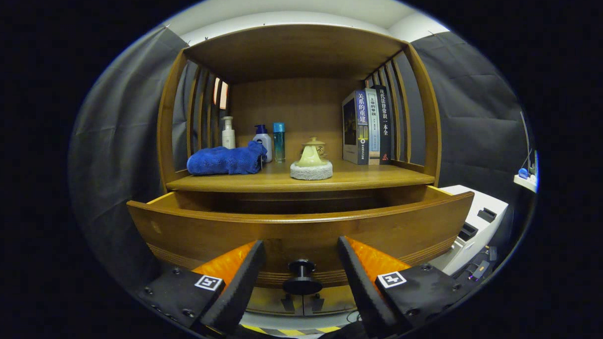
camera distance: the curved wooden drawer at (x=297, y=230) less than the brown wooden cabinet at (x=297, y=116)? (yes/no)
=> yes
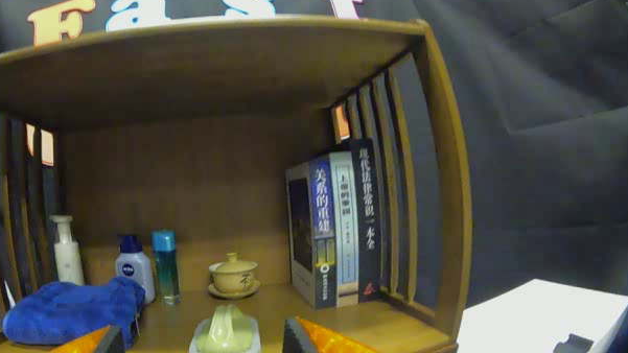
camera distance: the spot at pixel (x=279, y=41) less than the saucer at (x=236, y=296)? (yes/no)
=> yes
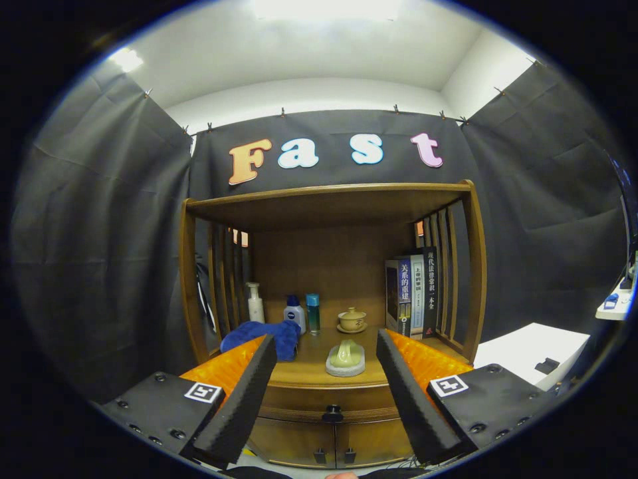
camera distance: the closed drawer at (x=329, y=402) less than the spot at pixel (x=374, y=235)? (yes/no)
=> yes
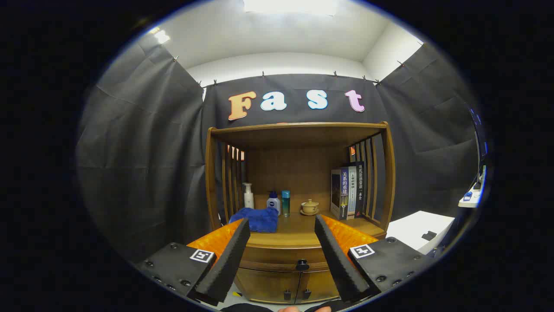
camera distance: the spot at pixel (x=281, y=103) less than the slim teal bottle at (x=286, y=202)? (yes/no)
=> no
